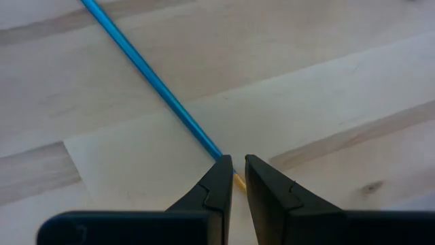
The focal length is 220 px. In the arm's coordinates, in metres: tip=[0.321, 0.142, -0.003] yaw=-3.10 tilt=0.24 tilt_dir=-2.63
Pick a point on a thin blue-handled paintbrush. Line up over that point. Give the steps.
Thin blue-handled paintbrush: pixel (153, 78)
Spot straight below the gripper: (233, 155)
Offset right in the picture ≈ -0.039 m
Offset up in the picture ≈ 0.042 m
Picture right, in the arm's axes = (cos(yaw), sin(yaw)) = (cos(-3.10), sin(-3.10)) = (-0.999, -0.042)
Picture up, in the arm's axes = (-sin(yaw), cos(yaw)) = (0.042, -0.999)
Move = offset right * picture right + offset up * picture up = -0.039 * (-0.999, -0.042) + 0.042 * (0.042, -0.999) = (0.041, -0.040) m
New position = tip + move = (0.321, 0.142) + (0.041, -0.040) = (0.362, 0.102) m
Distance to move = sqrt(0.041^2 + (-0.040)^2) = 0.057 m
Lined up already (within 0.02 m)? 0.057 >= 0.02, so no
